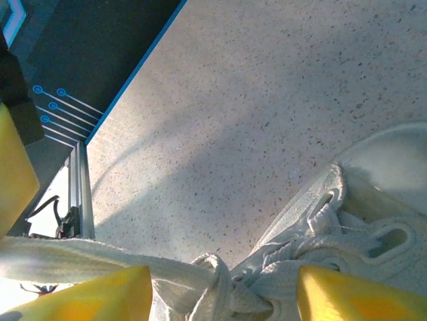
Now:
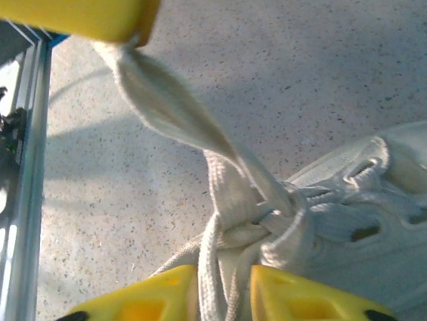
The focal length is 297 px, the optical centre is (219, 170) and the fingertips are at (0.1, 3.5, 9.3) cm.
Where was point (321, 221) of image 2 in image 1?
[271, 283]
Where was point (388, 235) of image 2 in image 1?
[350, 276]
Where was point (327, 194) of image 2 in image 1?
[285, 247]
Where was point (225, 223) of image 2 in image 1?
[179, 311]
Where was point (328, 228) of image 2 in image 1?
[279, 288]
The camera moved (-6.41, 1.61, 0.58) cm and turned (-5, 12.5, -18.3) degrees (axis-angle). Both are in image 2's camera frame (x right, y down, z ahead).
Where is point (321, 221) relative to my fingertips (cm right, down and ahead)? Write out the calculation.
Same point in image 1: (271, 283)
Lens distortion: small
With the camera's turn undone = (271, 283) rotated by (5, -12.5, 18.3) degrees = (173, 254)
Shift in x = 173 - 321 = -148 px
Pixels from centre = 173 - 219 = -46 px
Depth = (focal length * move right - pixels from centre * move ahead) / shift = (297 * (-6.41) - (-46) * 0.58) / (-148) = (-1903.77 - (-26.68)) / (-148) = -1877.09 / (-148) = 12.7 cm
Right of the camera = (x - centre x) * depth / focal length = (321 - 219) * 12.7 / 297 = 4.4 cm
Down from the camera = (y - centre y) * depth / focal length = (221 - 170) * 12.7 / 297 = 2.2 cm
From the fingertips = (right, down, depth) - fingertips = (4.4, 2.2, 12.7) - (0.1, 3.5, 9.3) = (4.3, -1.3, 3.4) cm
If I closed now, would that point be between the fingertips? no
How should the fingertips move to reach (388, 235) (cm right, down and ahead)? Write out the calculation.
Same point in image 1: (350, 276)
Lens distortion: small
With the camera's turn undone = (350, 276) rotated by (5, -12.5, 18.3) degrees = (245, 266)
Shift in x = 245 - 388 = -143 px
Pixels from centre = 245 - 219 = 26 px
Depth = (focal length * move right - pixels from centre * move ahead) / shift = (297 * (-6.41) - 26 * 0.58) / (-143) = (-1903.77 - 15.08) / (-143) = -1918.85 / (-143) = 13.4 cm
Right of the camera = (x - centre x) * depth / focal length = (388 - 219) * 13.4 / 297 = 7.6 cm
Down from the camera = (y - centre y) * depth / focal length = (235 - 170) * 13.4 / 297 = 2.9 cm
From the fingertips = (right, down, depth) - fingertips = (7.6, 2.9, 13.4) - (0.1, 3.5, 9.3) = (7.5, -0.6, 4.1) cm
If I closed now, would that point be between the fingertips? no
